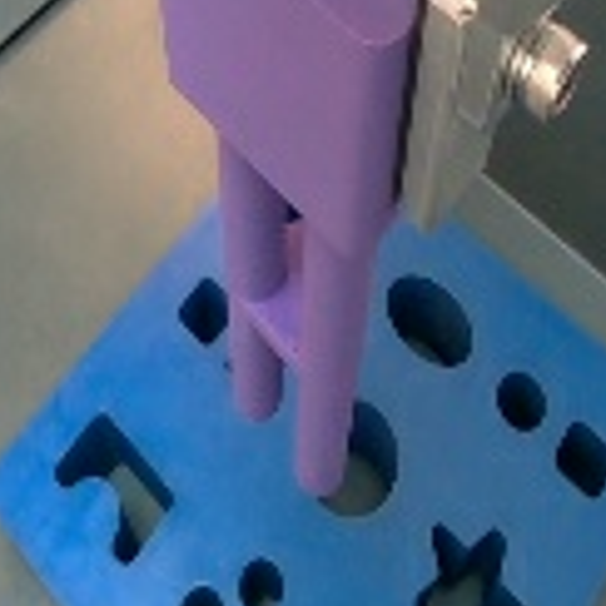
> Depth reading at the peg @ x=290, y=136? A rough figure will do.
0.13 m.
> Need depth of point x=62, y=404 from the camera. A rough figure will do.
0.36 m.
> What's the straight distance from point x=62, y=404 over to the peg @ x=290, y=136? A rough figure will do.
0.26 m.
> How much more remote from the camera is point x=519, y=330 than point x=265, y=67? A rough figure will do.
0.25 m.
